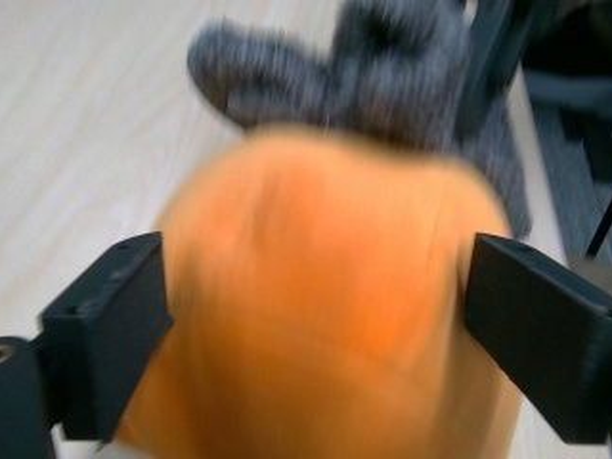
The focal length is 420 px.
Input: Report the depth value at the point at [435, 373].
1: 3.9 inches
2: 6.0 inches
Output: 1
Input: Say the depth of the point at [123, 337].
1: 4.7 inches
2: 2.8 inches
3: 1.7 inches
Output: 2
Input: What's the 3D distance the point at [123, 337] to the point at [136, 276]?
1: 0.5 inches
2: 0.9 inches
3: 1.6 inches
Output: 1
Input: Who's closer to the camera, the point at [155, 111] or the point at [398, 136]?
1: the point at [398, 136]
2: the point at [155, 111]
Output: 1
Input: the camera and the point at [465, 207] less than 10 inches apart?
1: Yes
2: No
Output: 1
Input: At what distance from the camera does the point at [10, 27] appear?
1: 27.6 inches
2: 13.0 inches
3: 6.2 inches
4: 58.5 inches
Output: 2
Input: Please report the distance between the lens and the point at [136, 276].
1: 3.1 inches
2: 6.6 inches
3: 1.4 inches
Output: 1
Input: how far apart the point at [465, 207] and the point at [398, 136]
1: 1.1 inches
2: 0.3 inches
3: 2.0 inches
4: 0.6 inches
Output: 1
